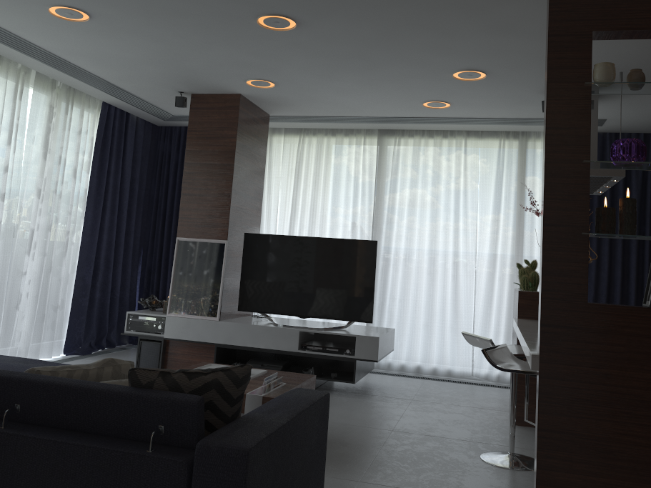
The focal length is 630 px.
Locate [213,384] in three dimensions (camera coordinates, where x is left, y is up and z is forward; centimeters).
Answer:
(38, -48, 221)

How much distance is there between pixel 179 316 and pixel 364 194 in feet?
7.92

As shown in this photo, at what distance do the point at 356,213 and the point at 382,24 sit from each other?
128 inches

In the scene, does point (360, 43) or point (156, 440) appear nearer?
point (156, 440)

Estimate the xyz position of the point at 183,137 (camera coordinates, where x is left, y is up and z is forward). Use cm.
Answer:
(167, 125, 736)

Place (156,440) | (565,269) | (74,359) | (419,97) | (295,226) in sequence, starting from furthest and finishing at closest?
(295,226) → (74,359) → (419,97) → (565,269) → (156,440)

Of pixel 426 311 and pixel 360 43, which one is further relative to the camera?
pixel 426 311

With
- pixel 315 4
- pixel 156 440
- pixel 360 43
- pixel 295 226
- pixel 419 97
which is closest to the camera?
pixel 156 440

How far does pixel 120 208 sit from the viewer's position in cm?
691

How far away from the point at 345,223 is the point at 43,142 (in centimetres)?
311

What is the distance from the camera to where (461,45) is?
406cm

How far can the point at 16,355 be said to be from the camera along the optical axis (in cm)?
562

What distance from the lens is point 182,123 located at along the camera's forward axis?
7235 mm

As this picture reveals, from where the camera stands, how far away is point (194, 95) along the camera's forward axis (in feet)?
19.1

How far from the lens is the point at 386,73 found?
15.6 feet

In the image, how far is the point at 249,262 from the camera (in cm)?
575

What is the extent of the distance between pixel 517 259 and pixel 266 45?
3.49 metres

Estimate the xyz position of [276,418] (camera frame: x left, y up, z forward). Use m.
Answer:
(0.17, -0.61, 2.30)

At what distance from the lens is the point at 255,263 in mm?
5733

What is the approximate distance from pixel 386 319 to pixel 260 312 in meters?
1.63

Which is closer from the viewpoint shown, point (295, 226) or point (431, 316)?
point (431, 316)

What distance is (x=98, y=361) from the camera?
2.44m

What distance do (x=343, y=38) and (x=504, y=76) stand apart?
136 cm
